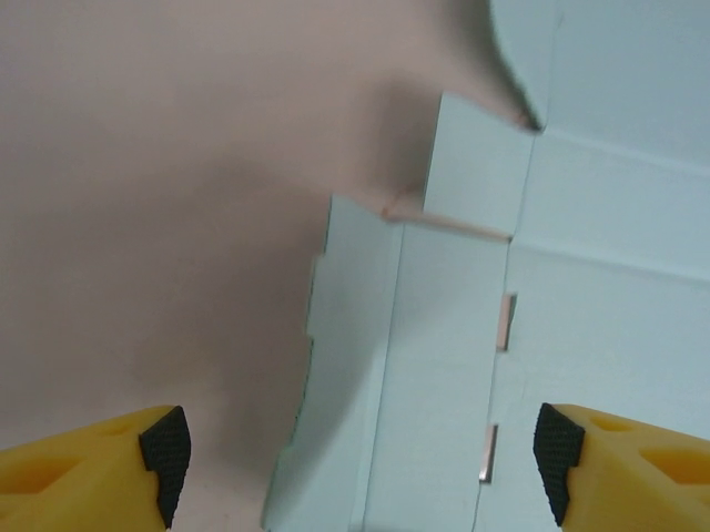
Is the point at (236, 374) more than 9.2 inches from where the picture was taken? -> No.
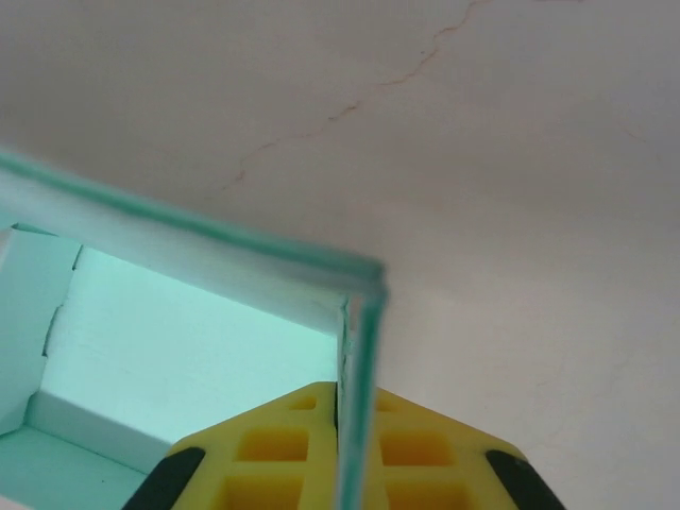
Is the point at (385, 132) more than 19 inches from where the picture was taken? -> No.
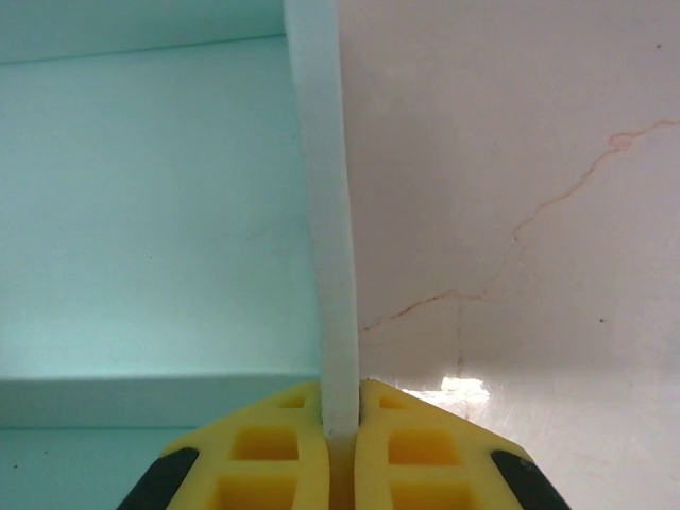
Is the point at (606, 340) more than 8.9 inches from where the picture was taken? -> No.
